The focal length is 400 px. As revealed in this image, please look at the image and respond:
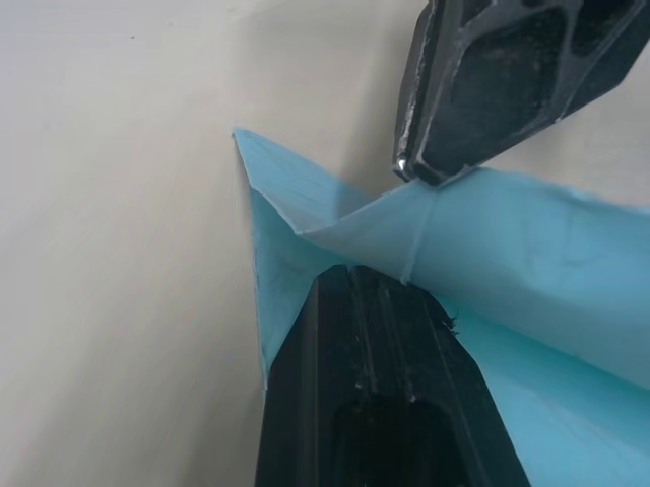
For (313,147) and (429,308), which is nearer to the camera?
(429,308)

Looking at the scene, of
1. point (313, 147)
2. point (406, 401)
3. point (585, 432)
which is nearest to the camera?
point (406, 401)

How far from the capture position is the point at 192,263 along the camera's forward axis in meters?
0.102

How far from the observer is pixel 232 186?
0.356 feet

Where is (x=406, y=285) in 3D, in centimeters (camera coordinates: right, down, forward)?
(1.4, 0.8, 7.0)

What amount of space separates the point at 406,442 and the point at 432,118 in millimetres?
48

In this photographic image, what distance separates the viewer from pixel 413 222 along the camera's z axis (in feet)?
0.222

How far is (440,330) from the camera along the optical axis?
0.065 meters

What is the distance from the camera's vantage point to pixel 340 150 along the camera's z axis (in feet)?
0.369

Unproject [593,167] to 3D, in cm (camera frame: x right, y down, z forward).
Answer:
(6.7, -1.9, 9.9)

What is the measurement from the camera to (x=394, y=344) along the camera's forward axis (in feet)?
0.201

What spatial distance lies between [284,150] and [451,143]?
57 mm

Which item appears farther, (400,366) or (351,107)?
(351,107)

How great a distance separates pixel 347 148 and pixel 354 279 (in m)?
0.053

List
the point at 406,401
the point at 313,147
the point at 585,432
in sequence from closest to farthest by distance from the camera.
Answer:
the point at 406,401 → the point at 585,432 → the point at 313,147

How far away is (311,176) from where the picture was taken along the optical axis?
10.5cm

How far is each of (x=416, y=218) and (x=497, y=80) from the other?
0.025 m

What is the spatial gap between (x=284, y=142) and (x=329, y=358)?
72mm

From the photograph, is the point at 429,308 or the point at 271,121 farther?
the point at 271,121

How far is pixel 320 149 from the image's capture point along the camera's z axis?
0.112 metres

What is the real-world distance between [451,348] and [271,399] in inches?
1.15

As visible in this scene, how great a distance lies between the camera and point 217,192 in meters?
0.108

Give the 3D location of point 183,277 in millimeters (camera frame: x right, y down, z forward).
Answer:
(-36, 9, 101)
